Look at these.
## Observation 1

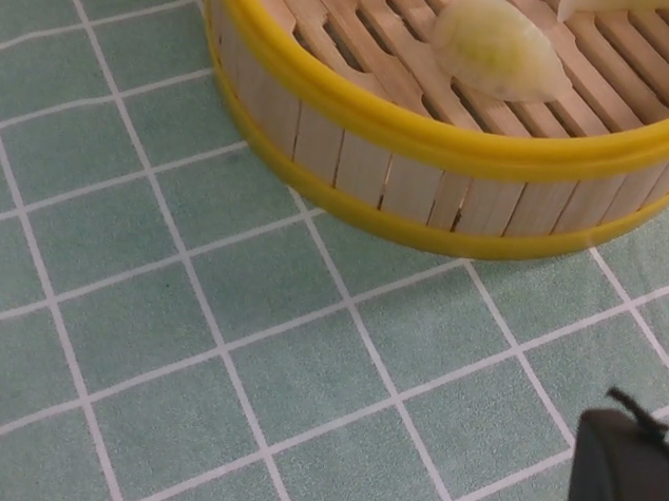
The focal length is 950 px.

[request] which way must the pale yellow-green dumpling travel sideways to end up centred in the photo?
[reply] Left
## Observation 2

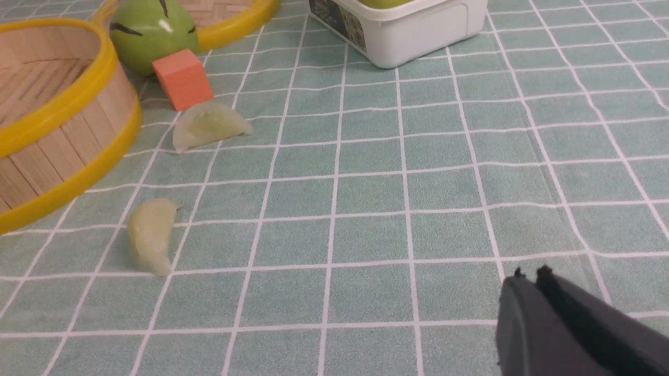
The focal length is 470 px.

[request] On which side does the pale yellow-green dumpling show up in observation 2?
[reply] Left
